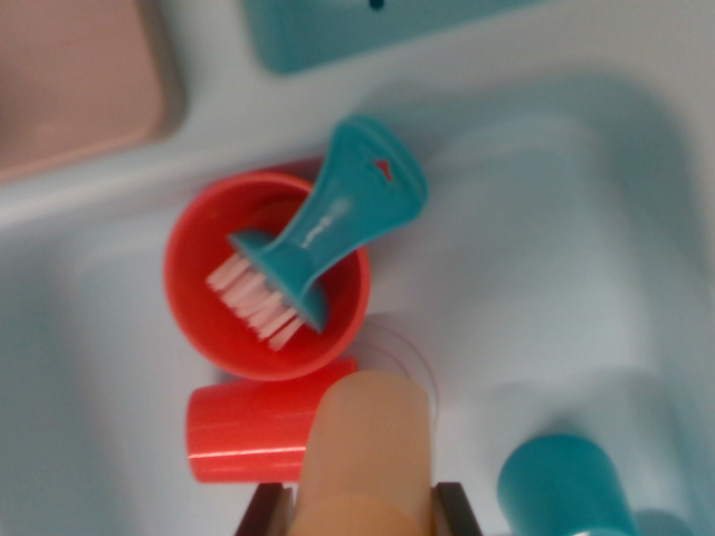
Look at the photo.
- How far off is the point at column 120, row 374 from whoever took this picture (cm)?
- around 23.8 centimetres
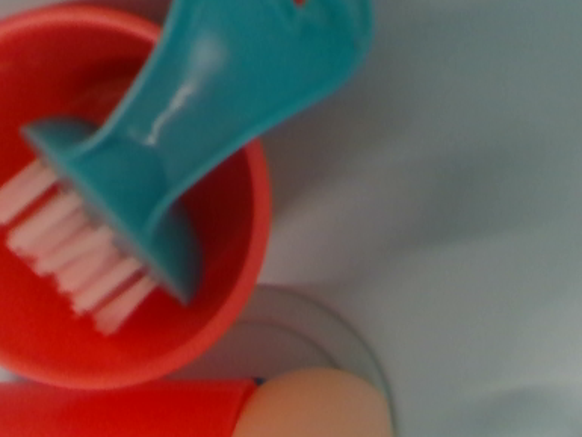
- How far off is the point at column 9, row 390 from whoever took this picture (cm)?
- around 16.9 centimetres
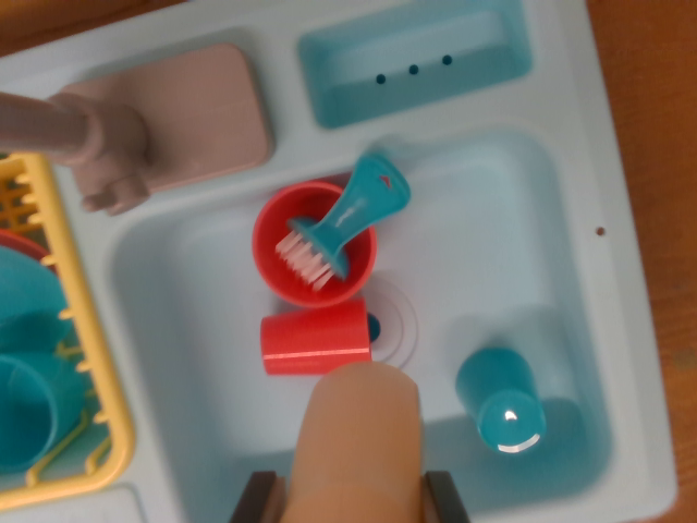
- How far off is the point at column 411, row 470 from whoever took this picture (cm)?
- around 13.8 centimetres
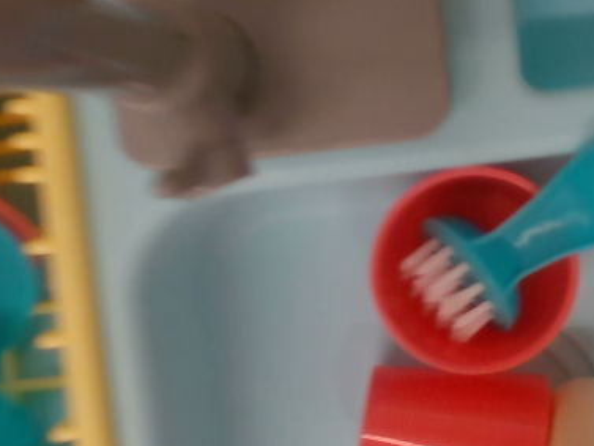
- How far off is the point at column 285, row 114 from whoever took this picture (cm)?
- around 23.3 centimetres
